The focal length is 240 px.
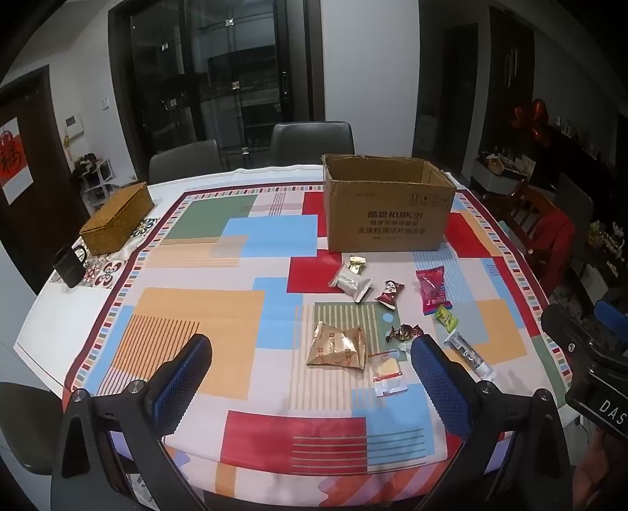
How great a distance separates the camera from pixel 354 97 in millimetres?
1200

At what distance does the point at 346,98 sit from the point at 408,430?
157.9 centimetres

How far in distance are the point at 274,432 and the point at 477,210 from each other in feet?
2.442

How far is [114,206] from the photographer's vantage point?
1.779 feet

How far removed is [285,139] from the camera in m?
1.000

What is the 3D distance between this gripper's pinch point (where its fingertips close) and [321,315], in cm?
24.4

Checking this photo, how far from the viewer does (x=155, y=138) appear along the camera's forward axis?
1.496 metres

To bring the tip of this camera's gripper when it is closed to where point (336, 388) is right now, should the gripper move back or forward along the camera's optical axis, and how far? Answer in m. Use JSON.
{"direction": "forward", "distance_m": 0.156}

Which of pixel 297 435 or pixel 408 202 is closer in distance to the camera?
pixel 297 435

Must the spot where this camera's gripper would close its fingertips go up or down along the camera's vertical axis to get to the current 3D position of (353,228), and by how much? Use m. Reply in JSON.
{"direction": "up", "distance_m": 0.104}

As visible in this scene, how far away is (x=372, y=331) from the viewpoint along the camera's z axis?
1.131 feet

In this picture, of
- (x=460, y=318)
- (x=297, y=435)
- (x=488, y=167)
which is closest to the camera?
(x=297, y=435)

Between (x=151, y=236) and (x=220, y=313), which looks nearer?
(x=220, y=313)

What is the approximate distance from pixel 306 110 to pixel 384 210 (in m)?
1.356

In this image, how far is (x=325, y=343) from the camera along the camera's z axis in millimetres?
305

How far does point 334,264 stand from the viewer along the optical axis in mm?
447

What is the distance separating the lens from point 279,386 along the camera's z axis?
29.1 centimetres

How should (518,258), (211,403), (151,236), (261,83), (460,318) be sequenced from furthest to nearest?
1. (261,83)
2. (151,236)
3. (518,258)
4. (460,318)
5. (211,403)

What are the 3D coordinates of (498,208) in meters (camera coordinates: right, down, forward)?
(0.779, -0.246, 0.762)

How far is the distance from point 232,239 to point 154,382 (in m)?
0.482

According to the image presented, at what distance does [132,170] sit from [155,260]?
69.00 inches

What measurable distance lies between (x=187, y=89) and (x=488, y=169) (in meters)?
2.757

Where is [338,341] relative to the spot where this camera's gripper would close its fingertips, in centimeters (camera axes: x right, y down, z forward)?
(3.5, 6.0, 16.9)

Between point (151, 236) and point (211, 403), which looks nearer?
point (211, 403)

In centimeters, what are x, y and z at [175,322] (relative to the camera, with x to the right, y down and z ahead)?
(-23.5, 9.6, 36.4)

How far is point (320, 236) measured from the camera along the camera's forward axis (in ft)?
1.671

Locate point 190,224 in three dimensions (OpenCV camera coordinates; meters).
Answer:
(-0.325, -0.115, 0.585)
